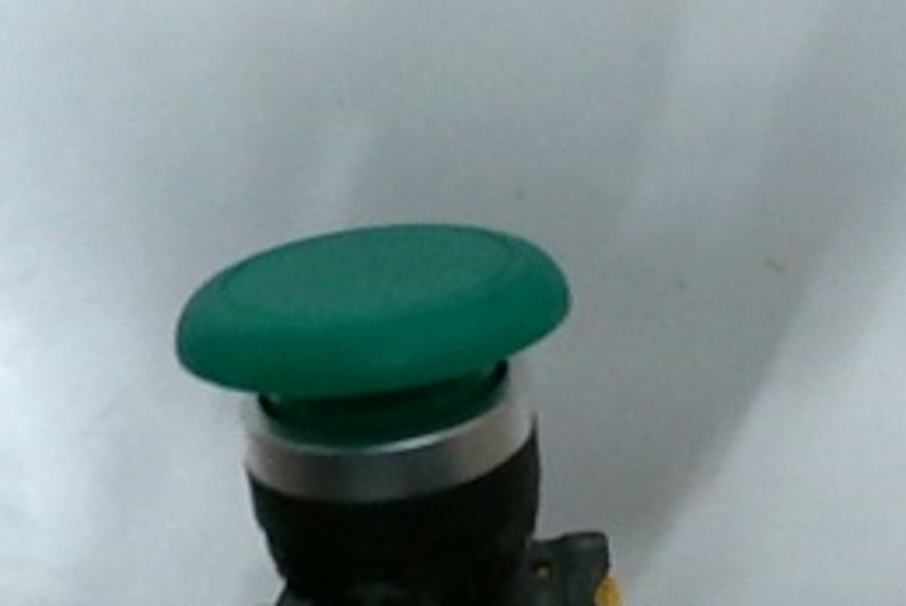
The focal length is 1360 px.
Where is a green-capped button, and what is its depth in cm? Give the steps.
Location: (358, 313)
Edge pixels: (176, 345), (566, 280)
Span in pixels = √((566 − 176)² + (345 − 280)²) = 395 px
Real span ≈ 4.1 cm
Distance = focal length × real span ÷ span in pixels = 1360 × 4.1 ÷ 395 = 14.1 cm
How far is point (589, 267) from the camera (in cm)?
20.2
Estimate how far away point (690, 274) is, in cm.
20.4
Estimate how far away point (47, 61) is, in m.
0.180
